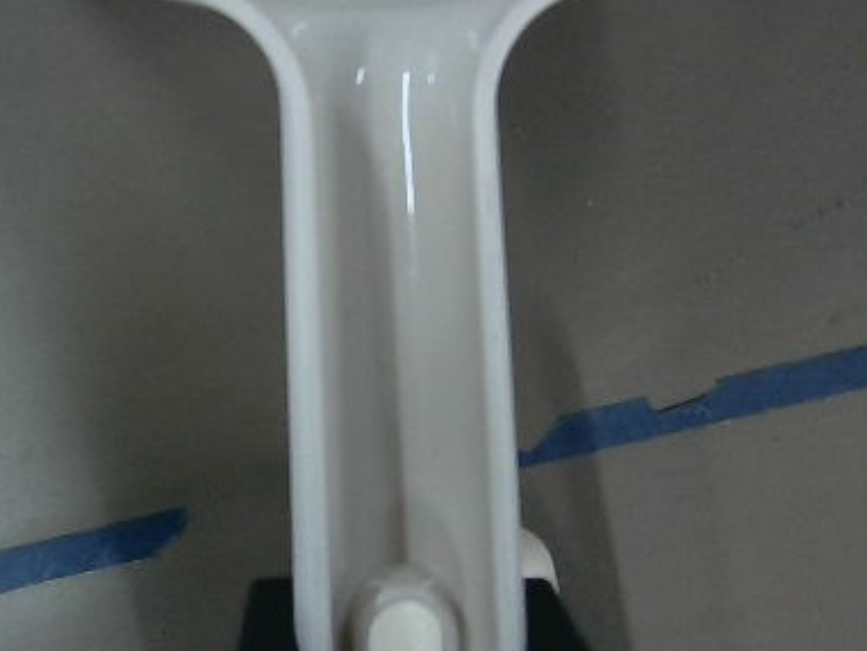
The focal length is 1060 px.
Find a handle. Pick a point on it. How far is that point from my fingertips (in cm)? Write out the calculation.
Where the fingertips would meet: at (399, 648), depth ~ 16.0 cm
Handle: at (406, 470), depth ~ 15.1 cm
Forward = object depth - fingertip depth = 15.1 - 16.0 = -0.9 cm
Right of the fingertips ~ 0.0 cm
Down from the fingertips ~ -2.9 cm
Straight-line distance = sqrt(forward**2 + right**2 + down**2) = sqrt((-0.9)**2 + 0.0**2 + (-2.9)**2) = 3.0 cm
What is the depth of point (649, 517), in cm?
24.8
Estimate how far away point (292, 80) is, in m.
0.148
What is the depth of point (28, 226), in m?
0.241
